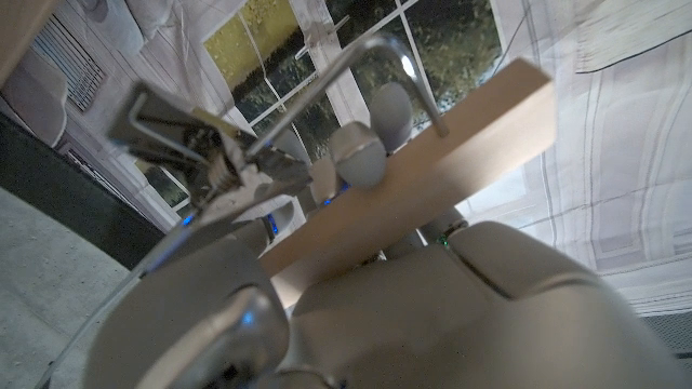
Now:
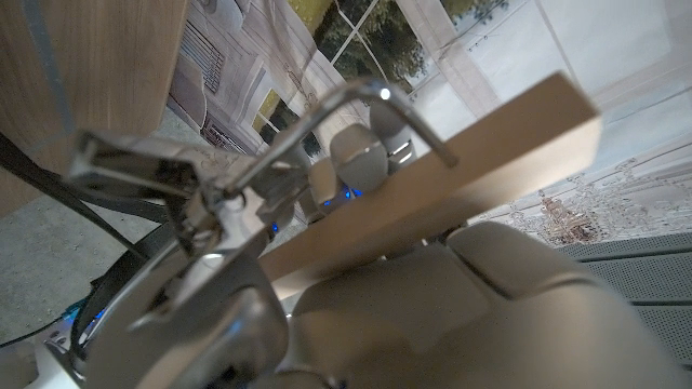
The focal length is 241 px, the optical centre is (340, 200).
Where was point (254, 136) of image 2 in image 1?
[136, 175]
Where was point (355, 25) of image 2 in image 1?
[281, 97]
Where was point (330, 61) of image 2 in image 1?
[248, 122]
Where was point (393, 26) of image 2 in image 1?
[321, 114]
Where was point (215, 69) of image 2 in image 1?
[90, 85]
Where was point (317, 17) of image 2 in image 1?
[239, 75]
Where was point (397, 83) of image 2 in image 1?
hidden
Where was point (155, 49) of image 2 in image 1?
out of view
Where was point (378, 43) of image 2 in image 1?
[304, 122]
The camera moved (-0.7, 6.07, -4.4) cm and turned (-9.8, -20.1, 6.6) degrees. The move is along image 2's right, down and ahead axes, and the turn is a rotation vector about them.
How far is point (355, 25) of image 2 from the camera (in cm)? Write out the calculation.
In image 1: (281, 97)
Lens distortion: small, but non-square pixels can throw off triangulation
Depth ≈ 38.2 cm
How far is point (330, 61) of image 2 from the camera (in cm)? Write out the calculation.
In image 1: (248, 122)
Lens distortion: small, but non-square pixels can throw off triangulation
Depth ≈ 44.5 cm
